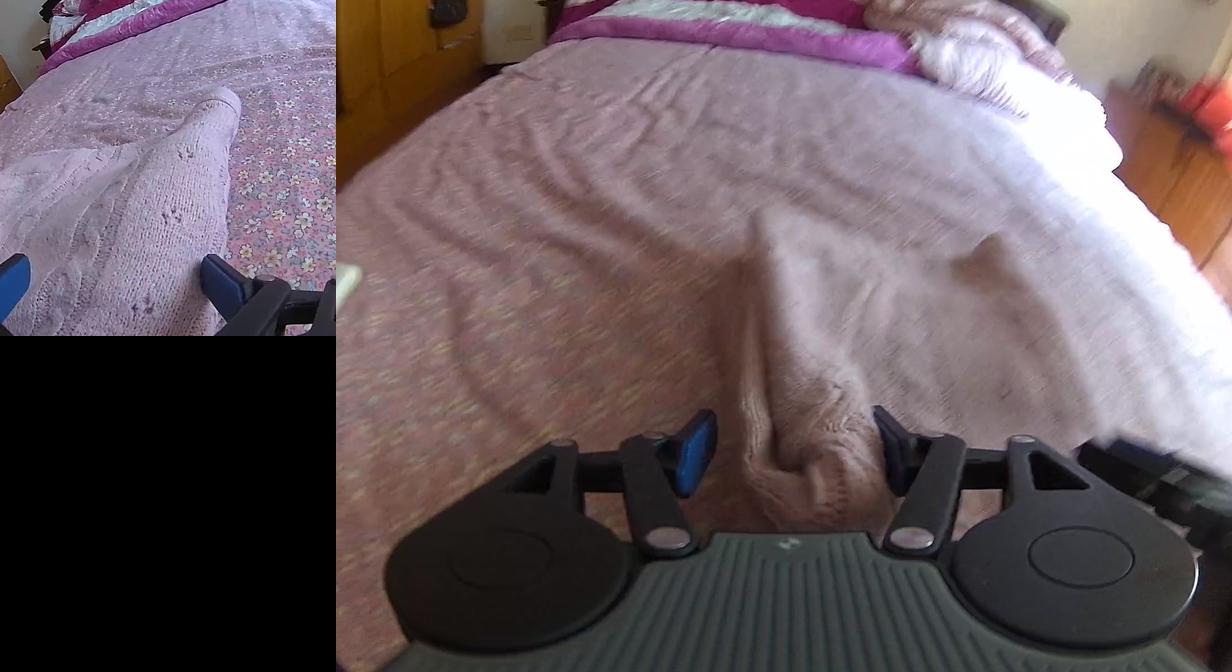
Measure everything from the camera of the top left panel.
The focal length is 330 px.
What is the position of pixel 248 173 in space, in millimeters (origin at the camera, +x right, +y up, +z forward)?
(61, -4, 251)

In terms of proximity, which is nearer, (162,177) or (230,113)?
(162,177)

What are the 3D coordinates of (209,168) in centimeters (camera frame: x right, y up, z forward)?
(2.4, 0.0, 19.7)

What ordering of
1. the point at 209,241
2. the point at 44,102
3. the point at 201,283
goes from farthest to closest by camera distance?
the point at 44,102 > the point at 209,241 > the point at 201,283

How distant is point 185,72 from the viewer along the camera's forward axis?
1.679ft

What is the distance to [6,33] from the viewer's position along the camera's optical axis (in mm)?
2211

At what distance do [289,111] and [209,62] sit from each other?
24.3 centimetres

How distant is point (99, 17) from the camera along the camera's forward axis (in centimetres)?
148.5

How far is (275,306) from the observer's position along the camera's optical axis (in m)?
0.078

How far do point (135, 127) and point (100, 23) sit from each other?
124.3cm

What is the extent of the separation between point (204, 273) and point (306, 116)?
0.210 m

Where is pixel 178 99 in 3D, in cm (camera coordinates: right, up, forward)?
(1.4, 8.8, 42.6)

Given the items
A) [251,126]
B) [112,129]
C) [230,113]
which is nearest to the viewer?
[230,113]

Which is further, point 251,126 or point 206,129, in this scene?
point 251,126

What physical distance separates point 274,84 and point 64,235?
11.15 inches

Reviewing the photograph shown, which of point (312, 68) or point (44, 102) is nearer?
point (312, 68)

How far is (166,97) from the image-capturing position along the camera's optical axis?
46.1 cm

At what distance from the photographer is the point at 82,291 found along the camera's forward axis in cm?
14.1

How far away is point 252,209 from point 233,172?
1.83 inches

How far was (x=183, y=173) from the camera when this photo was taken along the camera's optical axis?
18.7 centimetres

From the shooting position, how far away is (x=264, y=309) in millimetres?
76

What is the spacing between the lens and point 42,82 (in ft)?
3.602

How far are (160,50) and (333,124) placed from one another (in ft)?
1.823
